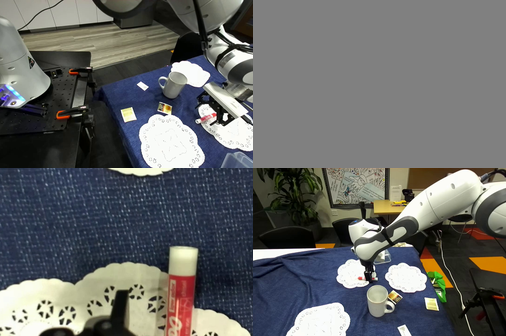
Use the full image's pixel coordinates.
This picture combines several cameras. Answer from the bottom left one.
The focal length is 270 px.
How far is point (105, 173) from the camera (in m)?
0.17
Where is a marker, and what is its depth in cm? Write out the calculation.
Pixel: (181, 296)
Opposite edges: (167, 303), (193, 305)
Apparent size = √((193 - 167)² + (305 - 303)²) = 26 px
True size ≈ 1.7 cm
Depth = focal length × true size / apparent size = 270 × 1.7 / 26 = 17.7 cm
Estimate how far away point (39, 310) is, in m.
0.19
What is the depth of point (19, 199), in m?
0.17
